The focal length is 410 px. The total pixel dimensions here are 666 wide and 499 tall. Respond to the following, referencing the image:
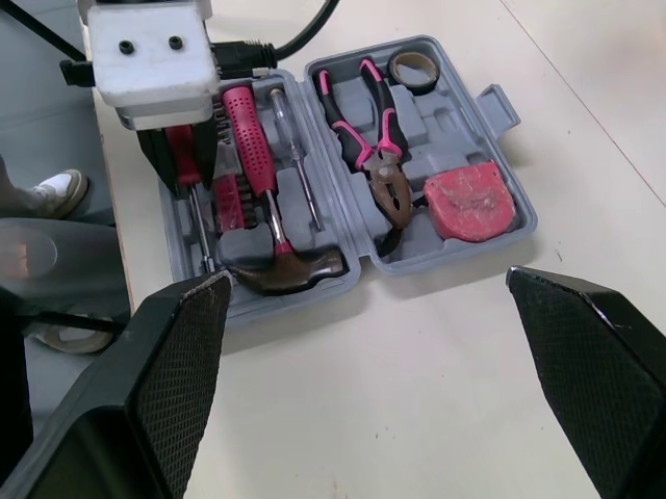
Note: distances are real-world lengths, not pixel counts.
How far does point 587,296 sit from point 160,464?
0.253 feet

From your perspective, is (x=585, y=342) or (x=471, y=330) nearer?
(x=585, y=342)

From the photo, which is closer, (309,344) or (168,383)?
(168,383)

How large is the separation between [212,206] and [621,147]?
32.7cm

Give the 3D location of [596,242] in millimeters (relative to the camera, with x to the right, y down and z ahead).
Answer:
(190, -5, 292)

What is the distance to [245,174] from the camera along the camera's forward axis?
1.014 ft

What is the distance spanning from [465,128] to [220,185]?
0.194 m

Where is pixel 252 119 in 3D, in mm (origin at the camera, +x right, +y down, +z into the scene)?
(-64, -103, 325)

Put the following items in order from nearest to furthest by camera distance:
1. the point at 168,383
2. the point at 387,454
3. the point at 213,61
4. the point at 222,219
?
the point at 168,383
the point at 213,61
the point at 387,454
the point at 222,219

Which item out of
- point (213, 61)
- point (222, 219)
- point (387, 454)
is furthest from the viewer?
point (222, 219)

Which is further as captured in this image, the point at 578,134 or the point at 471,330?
the point at 578,134

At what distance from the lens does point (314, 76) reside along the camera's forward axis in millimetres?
341

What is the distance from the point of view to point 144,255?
0.292 m

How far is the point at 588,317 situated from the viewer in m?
0.071

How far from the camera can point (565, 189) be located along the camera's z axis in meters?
0.310

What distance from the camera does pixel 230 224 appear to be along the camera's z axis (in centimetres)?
28.6

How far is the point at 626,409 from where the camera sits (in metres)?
0.062

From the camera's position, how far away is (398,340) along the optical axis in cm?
26.5

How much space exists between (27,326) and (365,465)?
355 mm

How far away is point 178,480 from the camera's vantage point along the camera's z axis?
67mm

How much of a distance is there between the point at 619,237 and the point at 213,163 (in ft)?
0.959

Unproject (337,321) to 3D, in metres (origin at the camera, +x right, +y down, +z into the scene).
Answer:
(0.003, 0.048, 0.270)

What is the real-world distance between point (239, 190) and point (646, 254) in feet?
0.974
